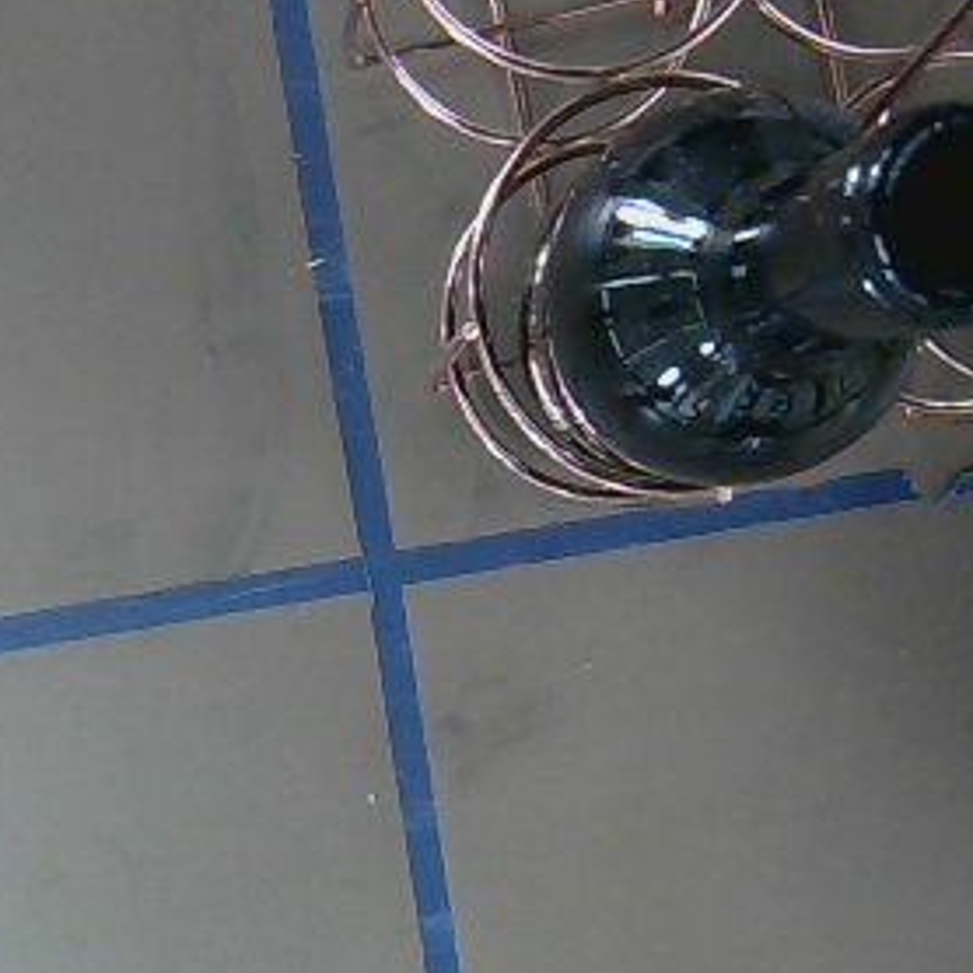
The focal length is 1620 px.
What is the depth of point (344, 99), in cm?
44.2
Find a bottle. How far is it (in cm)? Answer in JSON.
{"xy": [747, 267], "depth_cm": 26.6}
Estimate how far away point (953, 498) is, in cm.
46.2
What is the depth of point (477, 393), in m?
0.45
